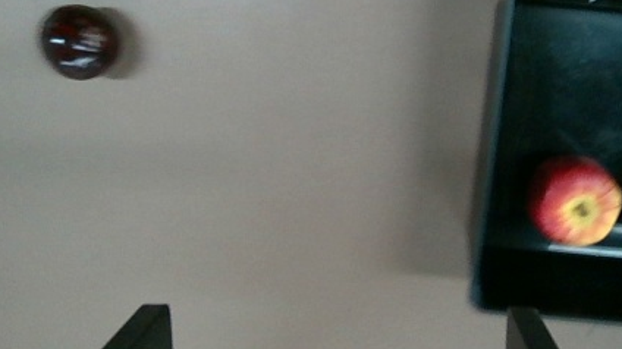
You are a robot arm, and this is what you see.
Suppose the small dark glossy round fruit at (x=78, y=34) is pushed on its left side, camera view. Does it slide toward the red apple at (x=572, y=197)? yes
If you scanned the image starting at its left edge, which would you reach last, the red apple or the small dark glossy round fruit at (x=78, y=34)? the red apple
